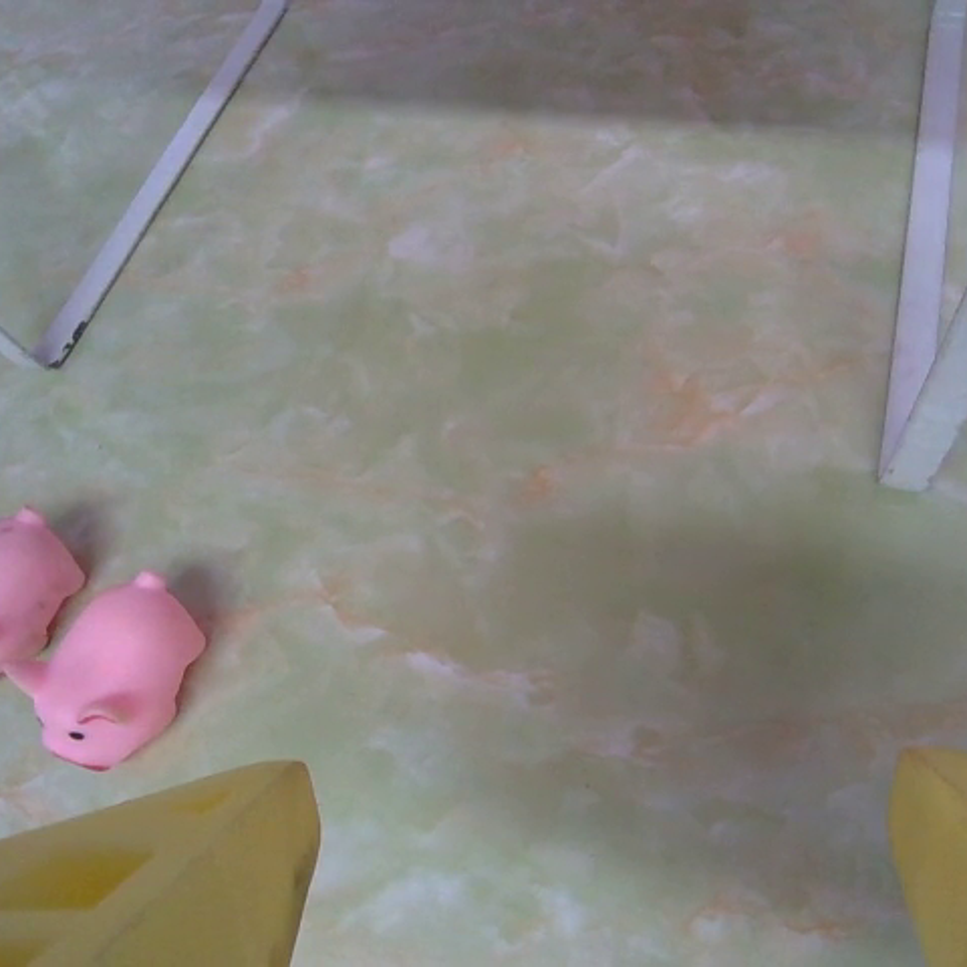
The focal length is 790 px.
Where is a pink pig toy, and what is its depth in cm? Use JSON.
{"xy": [105, 689], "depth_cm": 18.9}
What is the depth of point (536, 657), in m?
0.205
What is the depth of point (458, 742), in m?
0.197
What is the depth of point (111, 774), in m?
0.204
